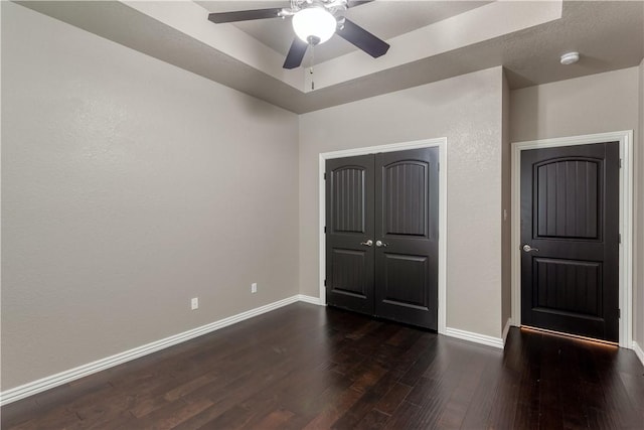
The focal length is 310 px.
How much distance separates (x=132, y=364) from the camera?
9.03 feet

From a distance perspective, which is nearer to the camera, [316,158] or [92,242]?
[92,242]

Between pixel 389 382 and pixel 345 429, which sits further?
pixel 389 382

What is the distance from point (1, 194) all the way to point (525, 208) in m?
4.84

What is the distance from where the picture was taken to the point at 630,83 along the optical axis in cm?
307

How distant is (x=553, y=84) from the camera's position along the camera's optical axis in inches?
135

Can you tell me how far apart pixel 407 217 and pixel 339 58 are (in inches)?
78.3

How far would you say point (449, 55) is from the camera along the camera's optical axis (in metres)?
2.90

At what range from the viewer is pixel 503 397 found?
2258 mm

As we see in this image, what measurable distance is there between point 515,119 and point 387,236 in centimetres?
203

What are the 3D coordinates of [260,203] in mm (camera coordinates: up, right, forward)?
(146, -815, 4059)

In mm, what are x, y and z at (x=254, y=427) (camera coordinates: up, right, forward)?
(-1347, -431, 1954)

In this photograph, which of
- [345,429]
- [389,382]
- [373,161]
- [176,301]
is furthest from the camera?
[373,161]

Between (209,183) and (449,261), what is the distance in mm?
2809

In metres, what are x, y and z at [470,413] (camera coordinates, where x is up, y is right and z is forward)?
(-1.34, 1.00, 2.08)

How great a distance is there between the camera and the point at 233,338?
3289 mm

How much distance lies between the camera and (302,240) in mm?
4668

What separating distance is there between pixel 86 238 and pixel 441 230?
341 cm

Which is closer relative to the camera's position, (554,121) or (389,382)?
(389,382)

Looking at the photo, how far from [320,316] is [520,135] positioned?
3265mm

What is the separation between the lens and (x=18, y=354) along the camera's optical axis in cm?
224

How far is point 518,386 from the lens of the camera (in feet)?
7.86

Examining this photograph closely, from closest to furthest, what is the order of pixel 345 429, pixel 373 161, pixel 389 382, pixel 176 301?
pixel 345 429 < pixel 389 382 < pixel 176 301 < pixel 373 161
